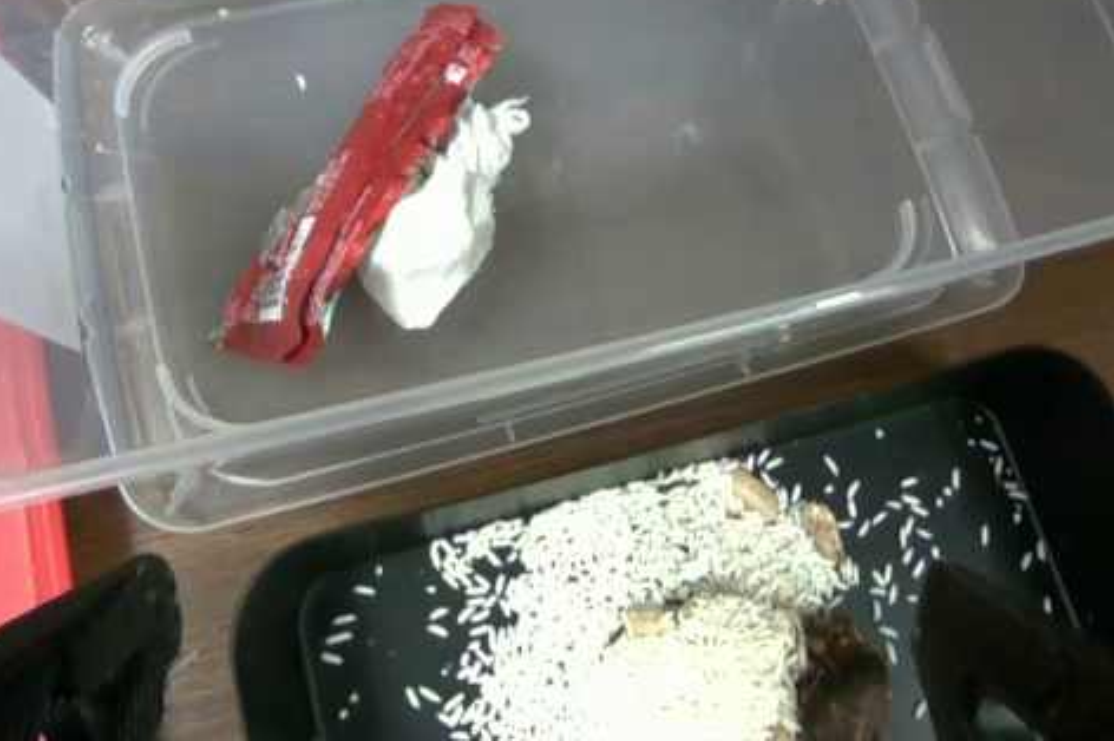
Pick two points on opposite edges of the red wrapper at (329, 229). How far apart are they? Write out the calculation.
Real span ≈ 13.1 cm
Opposite edges: (252, 357), (465, 6)
Span in the image = √((465 - 252)² + (357 - 6)²) = 411 px
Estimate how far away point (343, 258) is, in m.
0.209
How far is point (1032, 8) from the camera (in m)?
0.237
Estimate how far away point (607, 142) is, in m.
0.281
